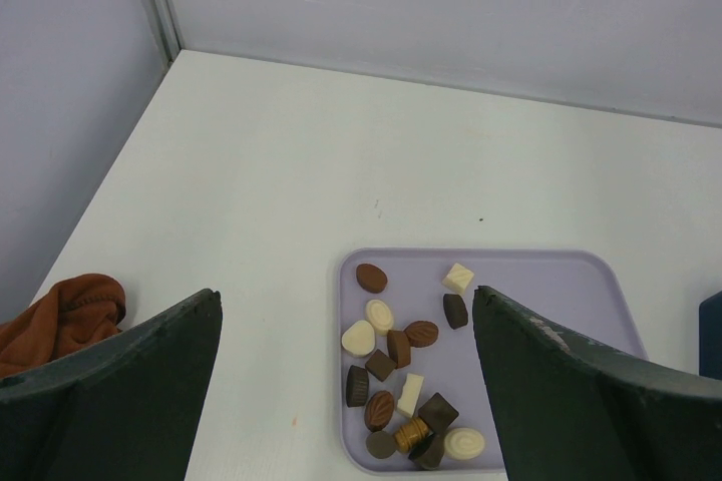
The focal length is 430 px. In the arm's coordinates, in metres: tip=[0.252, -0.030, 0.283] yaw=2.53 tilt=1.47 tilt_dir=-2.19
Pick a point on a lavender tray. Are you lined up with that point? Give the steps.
Lavender tray: at (562, 281)
Going straight down, the gripper lands at: (331, 436)
Gap right in the picture ≈ 0.253 m
Gap up in the picture ≈ 0.158 m
Picture right, in the arm's axes = (cos(yaw), sin(yaw)) = (cos(2.53), sin(2.53)) = (-0.819, 0.574)
Picture up, in the arm's axes = (-sin(yaw), cos(yaw)) = (-0.574, -0.819)
Move = gap right · picture right + gap up · picture up = 0.253 · (-0.819, 0.574) + 0.158 · (-0.574, -0.819) = (-0.298, 0.016) m
Target = tip + move = (0.252, -0.030) + (-0.298, 0.016) = (-0.046, -0.014) m
Distance to move = √((-0.298)² + 0.016²) = 0.298 m
Lined up (within 0.02 m)? 0.298 ≥ 0.02, so no
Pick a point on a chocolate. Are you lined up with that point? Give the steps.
Chocolate: at (358, 376)
Going straight down, the gripper lands at: (331, 436)
Gap right in the picture ≈ 0.023 m
Gap up in the picture ≈ 0.047 m
Picture right, in the arm's axes = (cos(yaw), sin(yaw)) = (cos(2.53), sin(2.53)) = (-0.819, 0.574)
Picture up, in the arm's axes = (-sin(yaw), cos(yaw)) = (-0.574, -0.819)
Move = gap right · picture right + gap up · picture up = 0.023 · (-0.819, 0.574) + 0.047 · (-0.574, -0.819) = (-0.046, -0.025) m
Target = tip + move = (0.252, -0.030) + (-0.046, -0.025) = (0.206, -0.055) m
Distance to move = √((-0.046)² + (-0.025)²) = 0.052 m
Lined up (within 0.02 m)? 0.052 ≥ 0.02, so no
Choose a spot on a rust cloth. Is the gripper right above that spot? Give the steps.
Rust cloth: at (71, 318)
Going straight down, the gripper lands at: (331, 436)
Gap right in the picture ≈ -0.224 m
Gap up in the picture ≈ 0.084 m
Picture right, in the arm's axes = (cos(yaw), sin(yaw)) = (cos(2.53), sin(2.53)) = (-0.819, 0.574)
Picture up, in the arm's axes = (-sin(yaw), cos(yaw)) = (-0.574, -0.819)
Move = gap right · picture right + gap up · picture up = -0.224 · (-0.819, 0.574) + 0.084 · (-0.574, -0.819) = (0.135, -0.197) m
Target = tip + move = (0.252, -0.030) + (0.135, -0.197) = (0.387, -0.227) m
Distance to move = √(0.135² + (-0.197)²) = 0.239 m
Lined up (within 0.02 m)? 0.239 ≥ 0.02, so no
